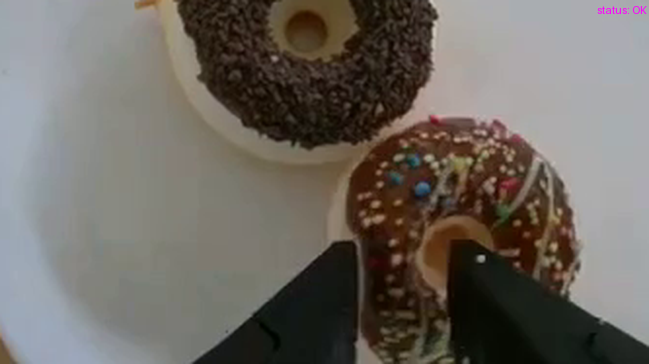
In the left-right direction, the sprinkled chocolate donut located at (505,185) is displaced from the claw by 2.0 centimeters right.
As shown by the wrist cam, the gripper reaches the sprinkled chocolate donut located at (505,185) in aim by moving up.
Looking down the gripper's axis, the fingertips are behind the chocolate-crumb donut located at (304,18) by 1.6 centimeters.
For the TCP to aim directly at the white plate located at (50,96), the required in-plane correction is 5.8 centimeters left and 2.9 centimeters up.
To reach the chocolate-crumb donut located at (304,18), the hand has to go left.
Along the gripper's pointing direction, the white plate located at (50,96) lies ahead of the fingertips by 1.0 centimeters.
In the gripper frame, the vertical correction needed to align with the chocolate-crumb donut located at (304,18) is 4.1 centimeters up.
